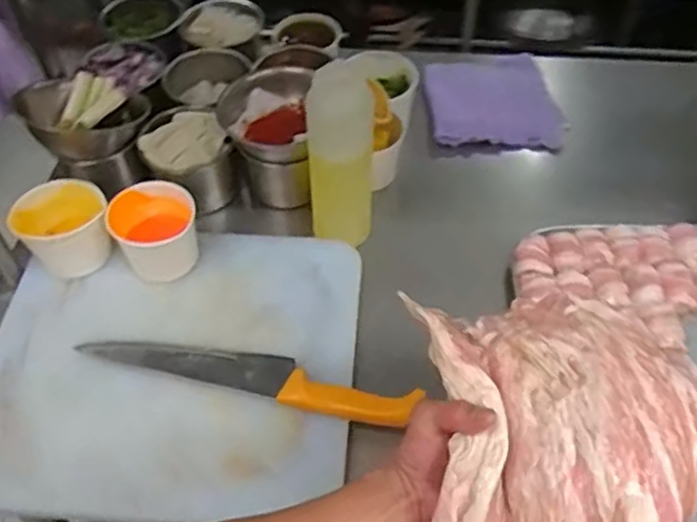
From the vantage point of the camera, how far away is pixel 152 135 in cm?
83.5

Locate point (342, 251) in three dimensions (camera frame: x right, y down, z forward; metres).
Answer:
(-0.007, -0.011, 0.795)

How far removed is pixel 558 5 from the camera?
2019 millimetres

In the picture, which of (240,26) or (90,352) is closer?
(90,352)

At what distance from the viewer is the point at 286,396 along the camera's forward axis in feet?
2.217

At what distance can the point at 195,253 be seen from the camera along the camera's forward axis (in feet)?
2.554

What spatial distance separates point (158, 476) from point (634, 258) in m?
0.559

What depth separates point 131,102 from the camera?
0.855 m

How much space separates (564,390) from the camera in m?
0.481

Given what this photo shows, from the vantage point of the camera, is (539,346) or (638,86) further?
(638,86)

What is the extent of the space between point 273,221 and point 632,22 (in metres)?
1.590

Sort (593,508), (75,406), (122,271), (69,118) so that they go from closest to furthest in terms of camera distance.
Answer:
1. (593,508)
2. (75,406)
3. (122,271)
4. (69,118)

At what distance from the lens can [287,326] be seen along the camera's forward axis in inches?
28.70

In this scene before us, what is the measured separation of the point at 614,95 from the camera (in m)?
1.037

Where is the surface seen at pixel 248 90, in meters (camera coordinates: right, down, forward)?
(-0.123, -0.212, 0.858)

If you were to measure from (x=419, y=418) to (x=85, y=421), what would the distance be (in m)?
0.346

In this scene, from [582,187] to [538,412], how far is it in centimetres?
74.6

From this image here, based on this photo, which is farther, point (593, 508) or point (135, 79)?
point (135, 79)

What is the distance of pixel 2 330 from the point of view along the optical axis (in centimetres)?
71.6

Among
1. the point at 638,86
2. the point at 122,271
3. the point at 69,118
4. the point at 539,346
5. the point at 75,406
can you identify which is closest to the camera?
the point at 539,346

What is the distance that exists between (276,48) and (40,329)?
0.502 metres

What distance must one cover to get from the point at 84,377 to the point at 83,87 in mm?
377

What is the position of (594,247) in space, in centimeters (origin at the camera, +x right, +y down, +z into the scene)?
(28.3, -1.6, 79.5)
